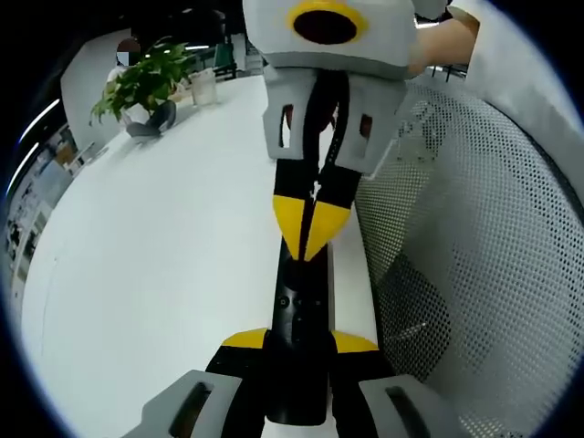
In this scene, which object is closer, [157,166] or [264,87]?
[157,166]

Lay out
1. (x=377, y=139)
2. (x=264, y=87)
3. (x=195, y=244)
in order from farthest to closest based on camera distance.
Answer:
(x=264, y=87)
(x=195, y=244)
(x=377, y=139)

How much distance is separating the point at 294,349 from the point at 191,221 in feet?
0.582

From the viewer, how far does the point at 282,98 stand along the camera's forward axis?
0.095 metres

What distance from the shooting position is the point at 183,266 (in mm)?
164

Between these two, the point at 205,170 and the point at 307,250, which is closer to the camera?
the point at 307,250

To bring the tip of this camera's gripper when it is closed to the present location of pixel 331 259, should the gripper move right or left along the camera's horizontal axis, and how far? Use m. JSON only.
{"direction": "right", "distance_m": 0.030}

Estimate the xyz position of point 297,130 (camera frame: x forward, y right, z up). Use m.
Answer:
(0.104, -0.002, 0.062)

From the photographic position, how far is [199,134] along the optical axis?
0.345 meters

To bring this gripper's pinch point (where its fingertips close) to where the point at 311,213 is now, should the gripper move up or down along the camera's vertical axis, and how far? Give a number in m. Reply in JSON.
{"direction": "up", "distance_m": 0.065}

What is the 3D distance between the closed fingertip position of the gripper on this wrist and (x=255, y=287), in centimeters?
4.8

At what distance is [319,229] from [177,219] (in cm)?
17.9

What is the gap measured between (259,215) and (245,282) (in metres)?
0.075

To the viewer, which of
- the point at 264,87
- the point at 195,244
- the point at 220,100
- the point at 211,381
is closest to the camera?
the point at 211,381

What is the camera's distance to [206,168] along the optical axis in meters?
0.259

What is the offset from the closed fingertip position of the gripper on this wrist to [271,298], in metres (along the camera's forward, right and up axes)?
(0.026, -0.022, -0.002)

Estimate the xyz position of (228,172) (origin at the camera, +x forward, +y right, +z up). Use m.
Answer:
(0.250, -0.103, 0.088)

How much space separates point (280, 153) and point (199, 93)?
2.015 ft

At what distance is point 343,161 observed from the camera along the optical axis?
0.107 m

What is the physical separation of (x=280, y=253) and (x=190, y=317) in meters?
0.101

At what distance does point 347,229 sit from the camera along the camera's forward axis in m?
0.190

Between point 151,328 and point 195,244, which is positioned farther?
point 195,244

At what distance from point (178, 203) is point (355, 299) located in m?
0.238

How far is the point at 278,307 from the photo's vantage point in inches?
5.44

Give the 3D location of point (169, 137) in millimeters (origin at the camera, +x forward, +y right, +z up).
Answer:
(362, -337, 248)

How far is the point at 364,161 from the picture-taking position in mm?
105

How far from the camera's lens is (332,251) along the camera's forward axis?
0.176 m
